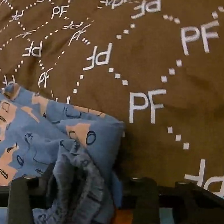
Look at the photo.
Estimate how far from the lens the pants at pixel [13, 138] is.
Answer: About 0.193 m.
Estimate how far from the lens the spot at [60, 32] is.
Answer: About 0.301 m.
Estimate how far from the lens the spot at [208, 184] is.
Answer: About 0.118 m.
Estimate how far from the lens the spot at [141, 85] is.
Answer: About 0.171 m.
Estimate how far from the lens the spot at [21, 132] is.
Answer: About 0.189 m.
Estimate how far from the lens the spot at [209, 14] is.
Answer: About 0.149 m.
